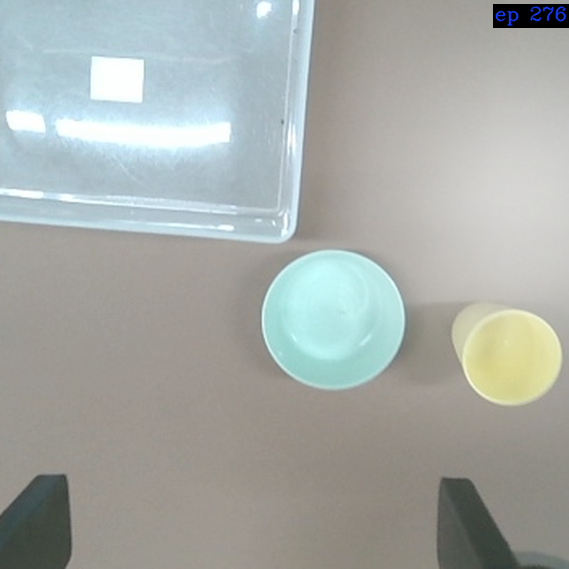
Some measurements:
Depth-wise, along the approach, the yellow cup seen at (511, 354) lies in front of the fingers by 377 mm.
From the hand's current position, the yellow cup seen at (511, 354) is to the right.
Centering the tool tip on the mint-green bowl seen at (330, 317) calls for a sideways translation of 44 mm to the right.
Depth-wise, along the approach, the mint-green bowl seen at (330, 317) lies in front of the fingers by 406 mm.
